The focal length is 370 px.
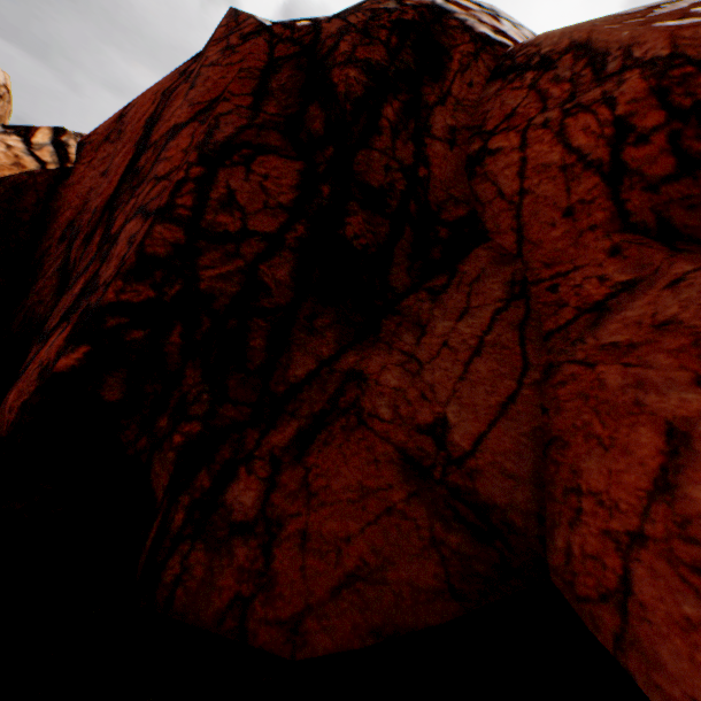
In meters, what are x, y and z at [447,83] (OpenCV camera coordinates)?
(1.81, -4.97, 6.90)

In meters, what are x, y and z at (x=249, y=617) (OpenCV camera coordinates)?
(-0.90, 2.41, 3.29)

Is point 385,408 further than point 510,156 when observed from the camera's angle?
No

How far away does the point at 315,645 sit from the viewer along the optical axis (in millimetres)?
3106

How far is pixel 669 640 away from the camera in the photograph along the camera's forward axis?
251cm

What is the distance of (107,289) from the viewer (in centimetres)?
478

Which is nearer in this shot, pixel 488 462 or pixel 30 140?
pixel 488 462

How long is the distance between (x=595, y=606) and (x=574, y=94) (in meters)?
6.36

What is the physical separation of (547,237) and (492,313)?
4.62ft

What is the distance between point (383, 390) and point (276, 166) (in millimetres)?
3950

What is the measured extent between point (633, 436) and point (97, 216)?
9.58 m

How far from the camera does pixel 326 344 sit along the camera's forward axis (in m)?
5.25

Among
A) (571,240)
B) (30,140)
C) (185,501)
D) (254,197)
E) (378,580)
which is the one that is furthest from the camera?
(30,140)

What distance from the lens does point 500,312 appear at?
517cm

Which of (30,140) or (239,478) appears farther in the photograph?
(30,140)

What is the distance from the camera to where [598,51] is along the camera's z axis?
539 cm

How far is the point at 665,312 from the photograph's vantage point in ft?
12.1

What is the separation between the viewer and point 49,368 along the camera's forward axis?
15.7 feet

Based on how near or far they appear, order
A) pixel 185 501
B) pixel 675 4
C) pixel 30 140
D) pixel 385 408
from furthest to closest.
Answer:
pixel 30 140, pixel 675 4, pixel 385 408, pixel 185 501

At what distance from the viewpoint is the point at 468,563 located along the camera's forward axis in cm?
356

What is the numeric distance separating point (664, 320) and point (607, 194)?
7.04 feet

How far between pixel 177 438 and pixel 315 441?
1668 mm

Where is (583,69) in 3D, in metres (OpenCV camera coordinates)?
(3.41, -4.11, 5.44)
